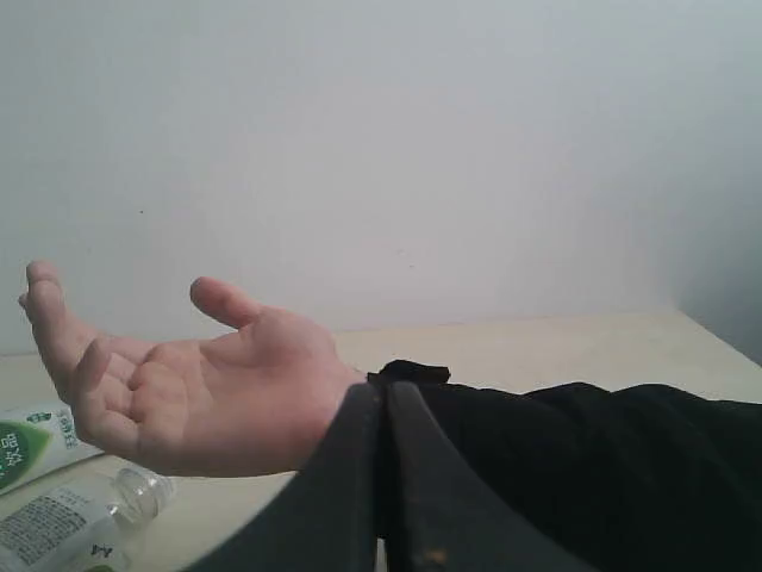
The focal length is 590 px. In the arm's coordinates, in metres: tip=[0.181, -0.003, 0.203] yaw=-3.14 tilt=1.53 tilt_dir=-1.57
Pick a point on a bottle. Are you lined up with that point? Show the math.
Bottle: at (86, 524)
Going straight down, the gripper lands: below the image
Gap right in the image: about -0.182 m
Gap up in the image: about 0.167 m
Image right, in the arm's axes = (cos(yaw), sin(yaw)) = (cos(-3.14), sin(-3.14)) = (-1.000, -0.002)
Image up, in the arm's axes = (-sin(yaw), cos(yaw)) = (0.002, -1.000)
Move = gap right * image right + gap up * image up = -0.182 * (-1.000, -0.002) + 0.167 * (0.002, -1.000) = (0.182, -0.167) m
New position = tip + move = (0.181, -0.003) + (0.182, -0.167) = (0.363, -0.170) m
Length of the move = sqrt(0.182^2 + (-0.167)^2) = 0.247 m
Lined up (within 0.02 m)? 0.247 >= 0.02, so no
